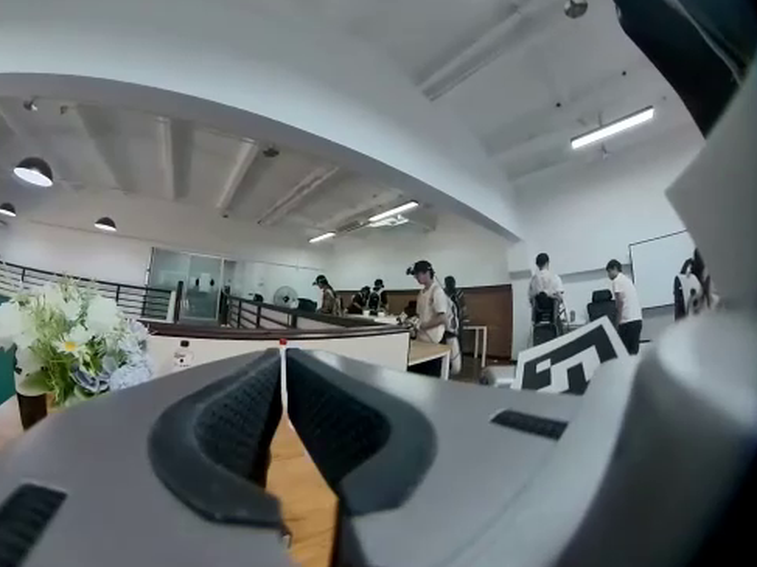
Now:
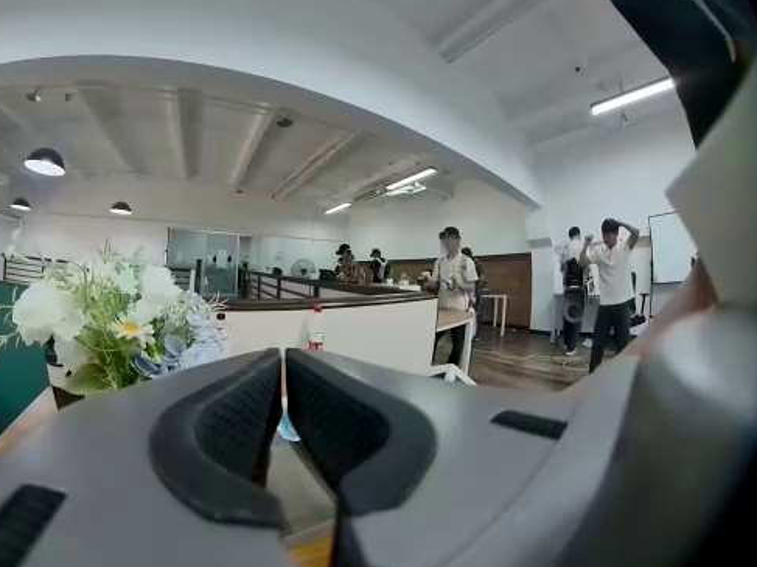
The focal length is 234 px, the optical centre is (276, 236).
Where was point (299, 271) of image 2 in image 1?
[281, 298]
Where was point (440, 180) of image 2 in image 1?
[422, 213]
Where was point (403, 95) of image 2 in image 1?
[384, 132]
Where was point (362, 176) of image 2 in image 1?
[347, 207]
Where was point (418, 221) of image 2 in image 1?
[401, 252]
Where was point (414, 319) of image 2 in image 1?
[390, 350]
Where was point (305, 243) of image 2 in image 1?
[289, 270]
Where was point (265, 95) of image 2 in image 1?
[250, 131]
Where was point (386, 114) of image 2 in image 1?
[365, 150]
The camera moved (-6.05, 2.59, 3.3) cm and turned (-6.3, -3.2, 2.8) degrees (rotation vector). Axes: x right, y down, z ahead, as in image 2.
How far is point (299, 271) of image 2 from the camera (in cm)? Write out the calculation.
Match in image 1: (281, 298)
Lens distortion: small
With the camera's turn undone = (281, 298) rotated by (6.3, 3.2, -2.8) degrees = (296, 271)
Parallax in x = 296 - 299 = -3 px, too small to triangulate
Depth ≈ 584.0 cm
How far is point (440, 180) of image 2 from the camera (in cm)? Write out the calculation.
Match in image 1: (422, 213)
Lens distortion: too large to triangulate
Depth ≈ 444.1 cm
